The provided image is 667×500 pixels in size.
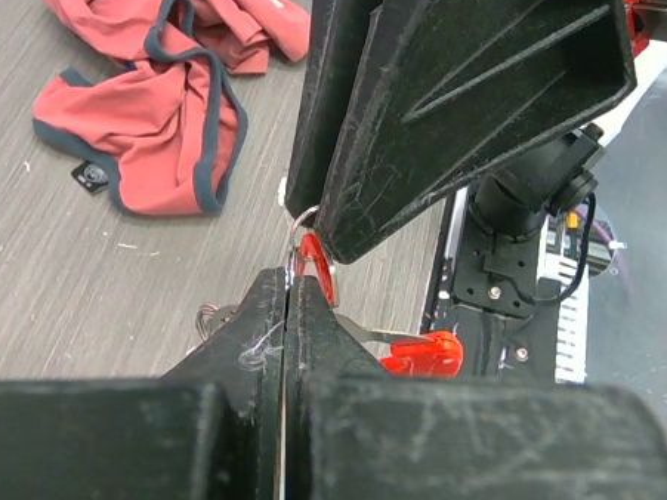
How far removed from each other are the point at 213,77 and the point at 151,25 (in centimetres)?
7.5

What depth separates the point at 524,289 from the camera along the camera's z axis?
0.51 metres

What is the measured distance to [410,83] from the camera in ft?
0.39

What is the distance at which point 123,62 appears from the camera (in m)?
0.56

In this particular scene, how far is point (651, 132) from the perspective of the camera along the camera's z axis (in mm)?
619

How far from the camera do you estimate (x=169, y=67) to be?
0.54m

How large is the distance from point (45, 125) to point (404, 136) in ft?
1.64

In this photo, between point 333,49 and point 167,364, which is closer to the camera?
point 333,49

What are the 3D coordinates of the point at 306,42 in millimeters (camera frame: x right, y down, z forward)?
(-28, -219, 600)

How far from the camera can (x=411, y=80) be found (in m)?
0.12

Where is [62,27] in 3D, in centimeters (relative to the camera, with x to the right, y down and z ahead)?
(-30.2, -24.9, 61.2)

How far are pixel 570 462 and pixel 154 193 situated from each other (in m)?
0.51

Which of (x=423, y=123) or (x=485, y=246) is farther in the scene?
(x=485, y=246)

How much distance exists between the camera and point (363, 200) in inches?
5.08

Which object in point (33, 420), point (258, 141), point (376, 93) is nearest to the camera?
point (33, 420)

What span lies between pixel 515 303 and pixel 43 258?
0.41m

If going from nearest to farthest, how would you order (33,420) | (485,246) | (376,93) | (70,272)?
(33,420), (376,93), (70,272), (485,246)

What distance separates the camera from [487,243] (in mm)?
528

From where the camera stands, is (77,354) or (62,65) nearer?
(77,354)

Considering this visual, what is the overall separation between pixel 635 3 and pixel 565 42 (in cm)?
1.6

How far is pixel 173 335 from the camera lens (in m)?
0.47

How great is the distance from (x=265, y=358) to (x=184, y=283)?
42.0 centimetres

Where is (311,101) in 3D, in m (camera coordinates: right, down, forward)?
(-0.006, -0.036, 0.140)
